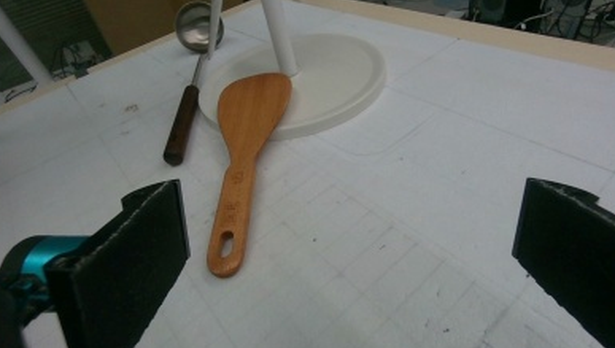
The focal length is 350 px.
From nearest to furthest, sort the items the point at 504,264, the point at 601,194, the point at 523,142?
1. the point at 504,264
2. the point at 601,194
3. the point at 523,142

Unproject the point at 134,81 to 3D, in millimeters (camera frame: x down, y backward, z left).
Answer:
(-127, -479, 239)

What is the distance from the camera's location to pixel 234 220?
0.783ft

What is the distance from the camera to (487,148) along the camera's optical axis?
0.262 meters

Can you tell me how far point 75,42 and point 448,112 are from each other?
2.599 m

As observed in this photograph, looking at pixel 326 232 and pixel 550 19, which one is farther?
pixel 550 19

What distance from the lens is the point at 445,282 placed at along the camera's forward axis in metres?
0.192

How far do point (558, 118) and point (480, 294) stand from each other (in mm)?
179

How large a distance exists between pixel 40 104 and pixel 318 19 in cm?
41.4

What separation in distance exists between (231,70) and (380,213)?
0.924ft

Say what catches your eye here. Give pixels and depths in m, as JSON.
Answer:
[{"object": "spatula", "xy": [242, 158], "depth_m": 0.281}]

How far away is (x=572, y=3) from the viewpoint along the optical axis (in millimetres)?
1343

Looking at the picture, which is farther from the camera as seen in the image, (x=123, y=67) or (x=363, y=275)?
(x=123, y=67)

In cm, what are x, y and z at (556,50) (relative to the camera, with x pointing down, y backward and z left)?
(-13.5, -37.0, -27.2)

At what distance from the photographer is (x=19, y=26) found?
2071 mm

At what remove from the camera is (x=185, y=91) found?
0.391m

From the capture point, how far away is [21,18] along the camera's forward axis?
81.20 inches

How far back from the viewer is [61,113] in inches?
17.62
